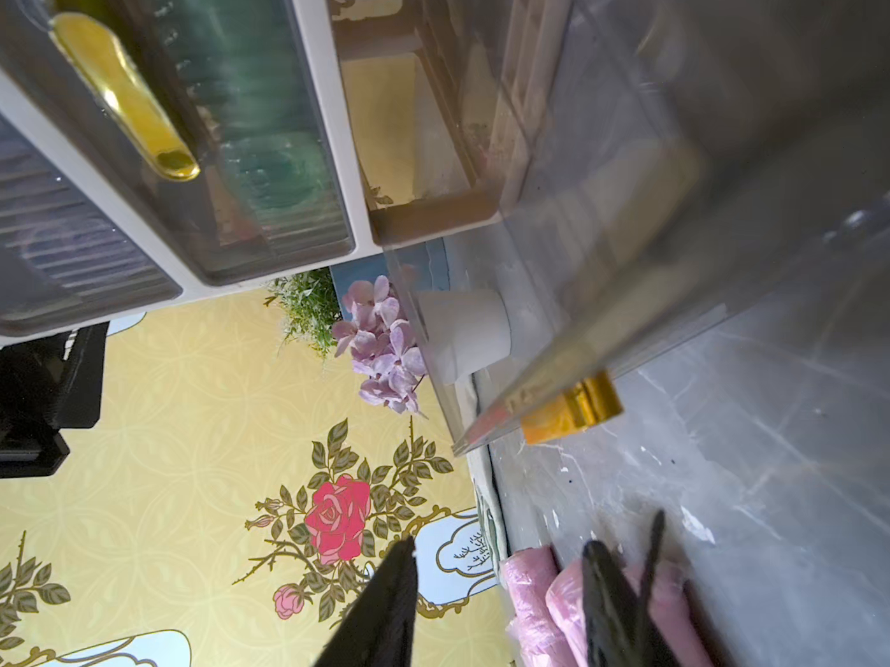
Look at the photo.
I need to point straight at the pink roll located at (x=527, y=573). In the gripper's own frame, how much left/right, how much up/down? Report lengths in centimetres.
right 2.6 centimetres; down 19.6 centimetres
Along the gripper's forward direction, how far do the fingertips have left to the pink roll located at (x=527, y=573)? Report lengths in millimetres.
approx. 134 millimetres
